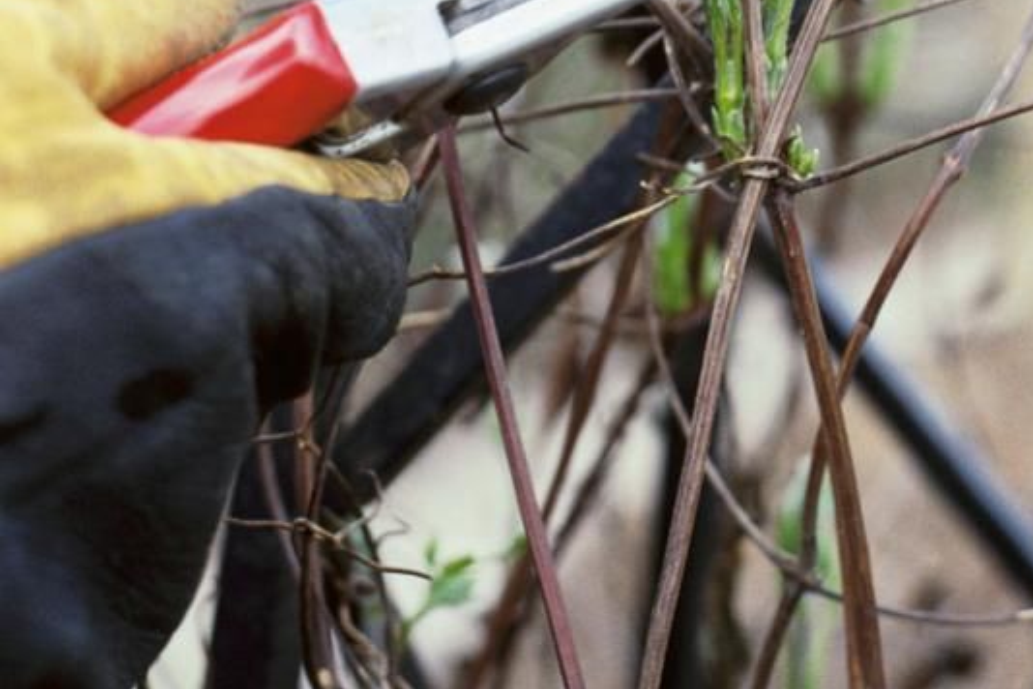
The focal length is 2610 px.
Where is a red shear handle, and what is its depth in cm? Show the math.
Position in the image: (252, 88)
Edges: (117, 122), (345, 62)
Size in pixels = √((345 − 117)² + (122 − 62)²) = 236 px
Real size ≈ 4.5 cm
Distance = focal length × real size ÷ size in pixels = 2610 × 4.5 ÷ 236 = 49.8 cm
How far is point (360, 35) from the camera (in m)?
0.499
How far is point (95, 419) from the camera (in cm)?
46.9
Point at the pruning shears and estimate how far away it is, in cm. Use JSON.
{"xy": [436, 29], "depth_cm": 50.2}
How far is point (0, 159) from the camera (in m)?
0.467
